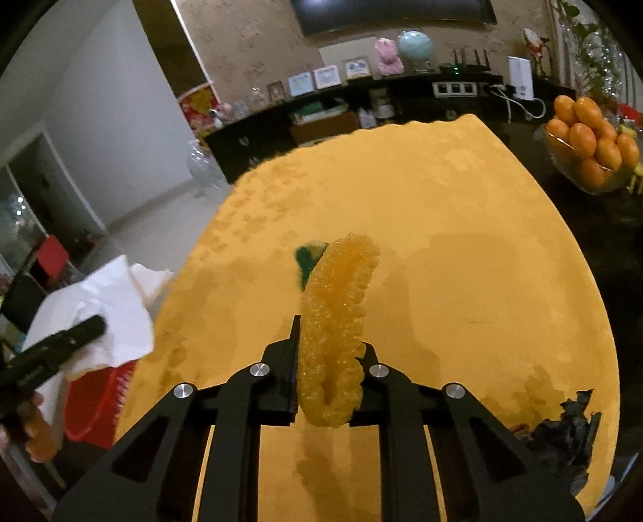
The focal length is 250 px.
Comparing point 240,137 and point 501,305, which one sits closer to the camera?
point 501,305

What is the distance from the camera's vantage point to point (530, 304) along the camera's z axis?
0.146 m

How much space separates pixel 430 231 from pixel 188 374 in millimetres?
287

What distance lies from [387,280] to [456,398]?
159 mm

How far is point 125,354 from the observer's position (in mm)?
140

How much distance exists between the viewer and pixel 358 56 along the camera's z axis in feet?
3.637

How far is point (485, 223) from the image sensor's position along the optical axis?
219 mm

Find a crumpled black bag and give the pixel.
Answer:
[567,438]

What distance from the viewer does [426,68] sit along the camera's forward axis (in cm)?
92.5

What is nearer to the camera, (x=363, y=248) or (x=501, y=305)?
(x=363, y=248)

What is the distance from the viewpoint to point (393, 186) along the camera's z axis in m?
0.313

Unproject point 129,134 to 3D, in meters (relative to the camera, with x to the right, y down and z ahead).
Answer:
(-1.824, -1.247, 1.599)

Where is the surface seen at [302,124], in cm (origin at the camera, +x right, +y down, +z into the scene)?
(-9.0, -75.9, 119.1)

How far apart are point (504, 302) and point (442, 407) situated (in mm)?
149

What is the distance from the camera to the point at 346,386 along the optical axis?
66mm

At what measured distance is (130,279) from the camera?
154mm

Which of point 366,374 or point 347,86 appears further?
point 347,86

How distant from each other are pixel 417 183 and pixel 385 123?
3.958 ft
